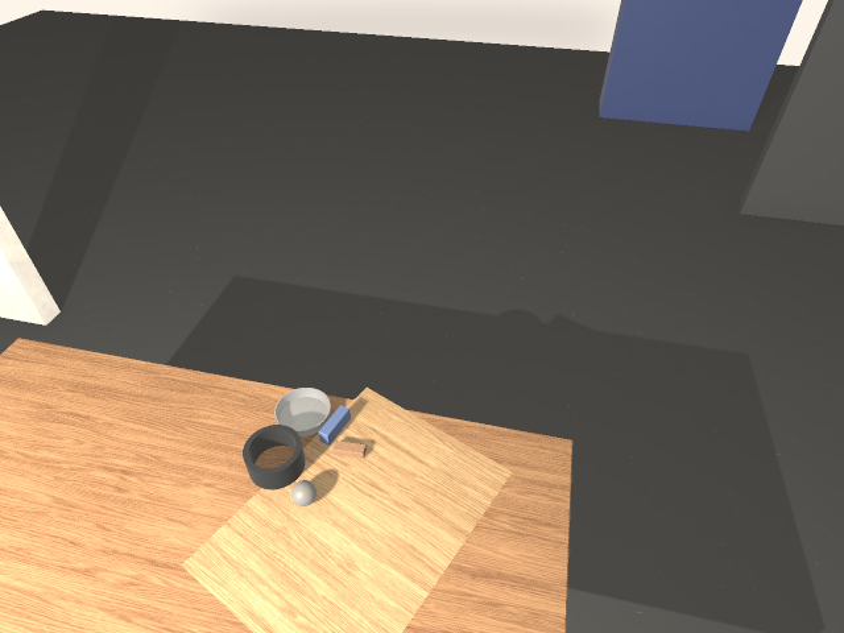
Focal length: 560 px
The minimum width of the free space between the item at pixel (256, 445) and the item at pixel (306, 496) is 2.0 centimetres.
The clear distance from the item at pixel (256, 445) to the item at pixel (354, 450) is 4.8 centimetres.
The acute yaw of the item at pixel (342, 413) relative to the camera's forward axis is 28 deg.
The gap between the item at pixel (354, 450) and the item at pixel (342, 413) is 1.0 centimetres.
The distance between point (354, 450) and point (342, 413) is 7.3 centimetres.
